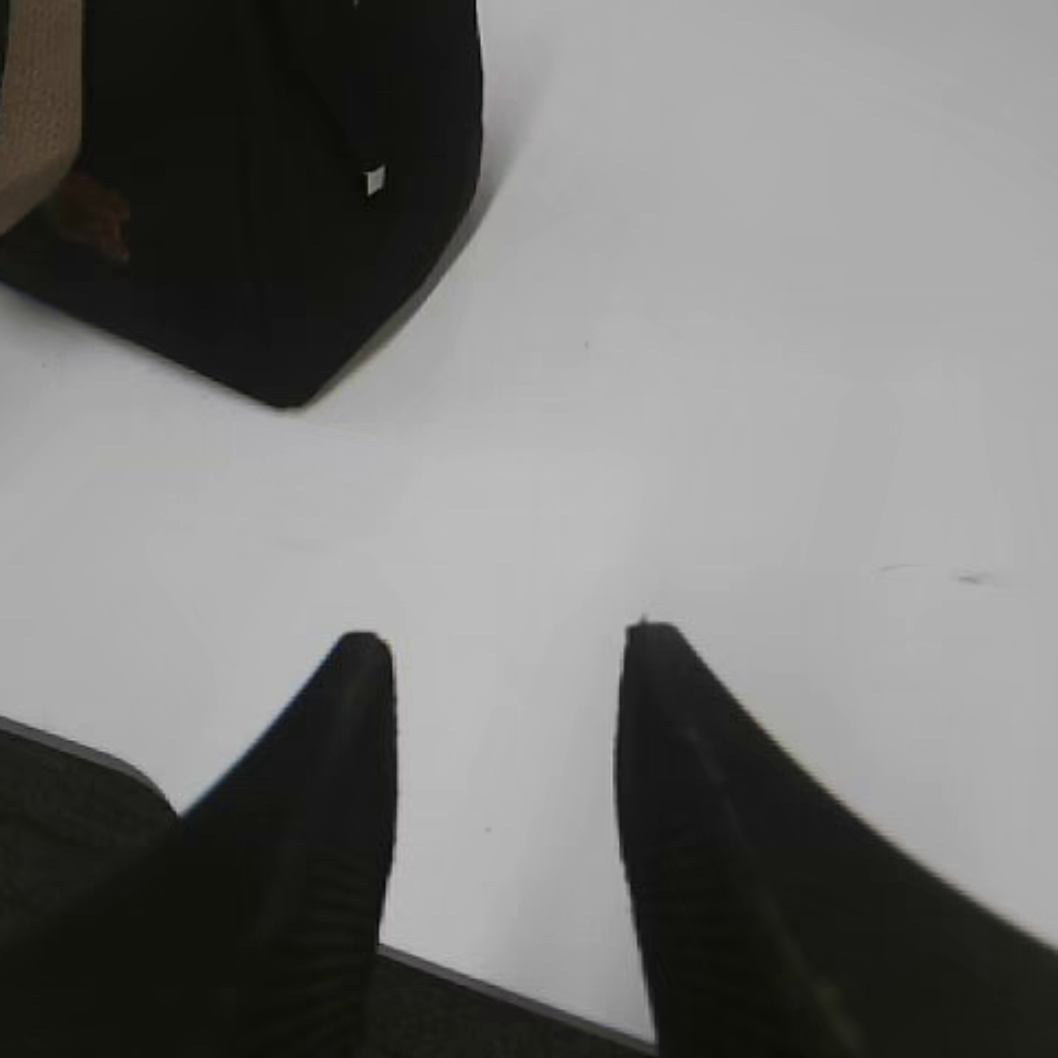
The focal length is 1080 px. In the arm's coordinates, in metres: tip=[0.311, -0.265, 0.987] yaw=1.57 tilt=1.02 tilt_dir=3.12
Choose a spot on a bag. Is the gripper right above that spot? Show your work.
Bag: at (254, 177)
Going straight down, the gripper lands at: (481, 1018)
Offset right in the picture ≈ -0.077 m
Offset up in the picture ≈ 0.243 m
Picture right, in the arm's axes = (cos(yaw), sin(yaw)) = (cos(1.57), sin(1.57)) = (0.001, 1.000)
Picture up, in the arm's axes = (-sin(yaw), cos(yaw)) = (-1.000, 0.001)
Move = offset right × picture right + offset up × picture up = -0.077 × (0.001, 1.000) + 0.243 × (-1.000, 0.001) = (-0.243, -0.077) m
New position = tip + move = (0.311, -0.265) + (-0.243, -0.077) = (0.068, -0.342) m
Length of the move = √((-0.243)² + (-0.077)²) = 0.255 m
Lined up (within 0.02 m)? 0.255 ≥ 0.02, so no
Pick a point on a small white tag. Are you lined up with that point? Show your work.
Small white tag: at (373, 179)
Going straight down, the gripper lands at: (481, 1018)
Offset right in the picture ≈ -0.040 m
Offset up in the picture ≈ 0.267 m
Picture right, in the arm's axes = (cos(yaw), sin(yaw)) = (cos(1.57), sin(1.57)) = (0.001, 1.000)
Picture up, in the arm's axes = (-sin(yaw), cos(yaw)) = (-1.000, 0.001)
Move = offset right × picture right + offset up × picture up = -0.040 × (0.001, 1.000) + 0.267 × (-1.000, 0.001) = (-0.267, -0.040) m
New position = tip + move = (0.311, -0.265) + (-0.267, -0.040) = (0.044, -0.305) m
Length of the move = √((-0.267)² + (-0.040)²) = 0.270 m
Lined up (within 0.02 m)? 0.270 ≥ 0.02, so no
